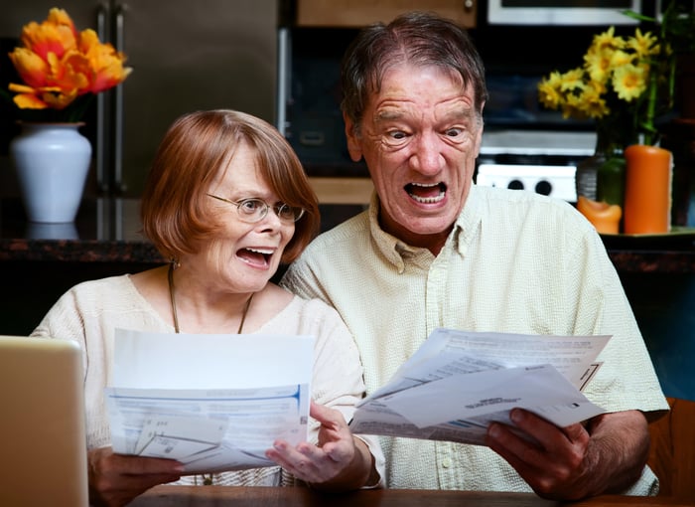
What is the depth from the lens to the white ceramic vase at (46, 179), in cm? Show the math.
Edges: (51, 123), (51, 223)
True span parallel to the image plane ≈ 22.4 cm
Span in pixels = 223 - 123 = 100 px
Focal length ≈ 980 px
Depth = focal length * true span / span in pixels = 980 * 22.4 / 100 = 219.5 cm
